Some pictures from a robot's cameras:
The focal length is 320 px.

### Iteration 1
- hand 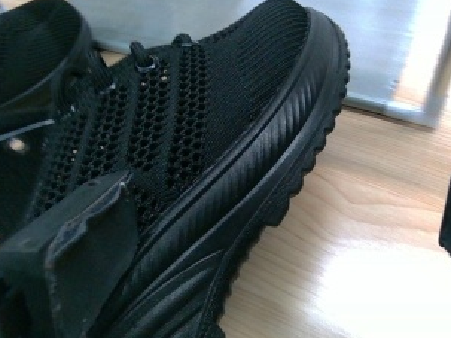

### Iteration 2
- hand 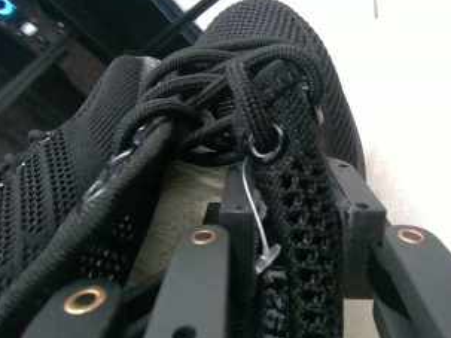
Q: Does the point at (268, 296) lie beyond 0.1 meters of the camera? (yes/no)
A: No
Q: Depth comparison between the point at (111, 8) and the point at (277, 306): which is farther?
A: The point at (111, 8)
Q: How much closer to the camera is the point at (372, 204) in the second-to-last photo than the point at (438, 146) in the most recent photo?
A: 0.17 meters
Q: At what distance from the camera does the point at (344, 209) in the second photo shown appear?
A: 0.08 meters
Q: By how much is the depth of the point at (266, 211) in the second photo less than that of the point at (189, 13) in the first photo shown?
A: 0.27 meters
